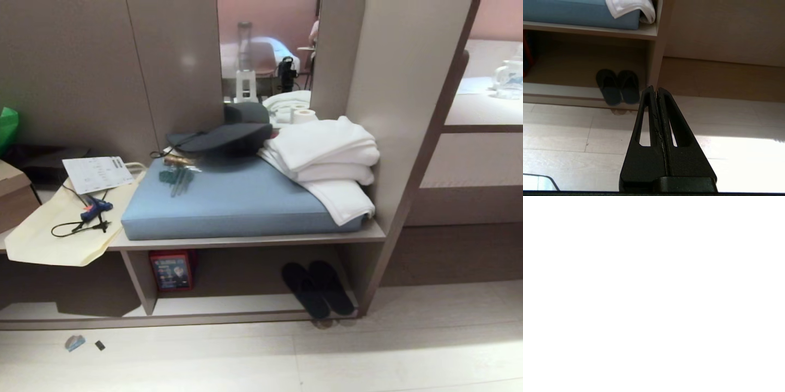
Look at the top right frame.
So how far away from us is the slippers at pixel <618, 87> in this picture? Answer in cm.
It's roughly 91.3 cm from the lens.

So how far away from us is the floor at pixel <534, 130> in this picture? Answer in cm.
It's roughly 77.4 cm from the lens.

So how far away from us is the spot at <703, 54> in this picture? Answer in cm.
It's roughly 133.8 cm from the lens.

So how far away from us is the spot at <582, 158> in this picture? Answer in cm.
It's roughly 73.0 cm from the lens.

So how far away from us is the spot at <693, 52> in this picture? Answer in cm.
It's roughly 132.4 cm from the lens.

